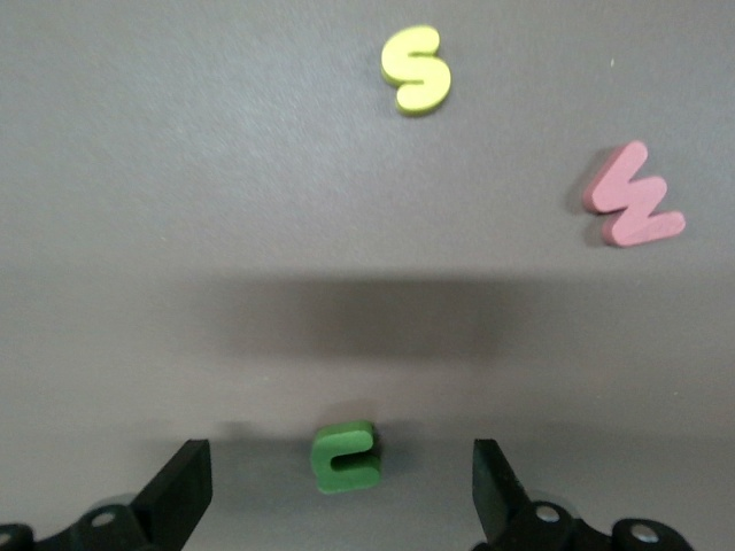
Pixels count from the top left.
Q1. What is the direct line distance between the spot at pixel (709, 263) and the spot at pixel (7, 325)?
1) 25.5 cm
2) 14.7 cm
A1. 1) 25.5 cm

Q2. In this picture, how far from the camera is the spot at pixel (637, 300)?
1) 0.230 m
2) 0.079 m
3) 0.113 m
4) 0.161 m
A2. 4) 0.161 m

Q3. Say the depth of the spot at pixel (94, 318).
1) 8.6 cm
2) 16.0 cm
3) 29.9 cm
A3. 2) 16.0 cm

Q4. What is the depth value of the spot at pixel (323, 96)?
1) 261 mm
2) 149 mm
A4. 2) 149 mm

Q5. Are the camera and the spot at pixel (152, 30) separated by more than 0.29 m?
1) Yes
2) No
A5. 2) No

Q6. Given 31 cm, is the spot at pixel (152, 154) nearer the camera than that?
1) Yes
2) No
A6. 1) Yes

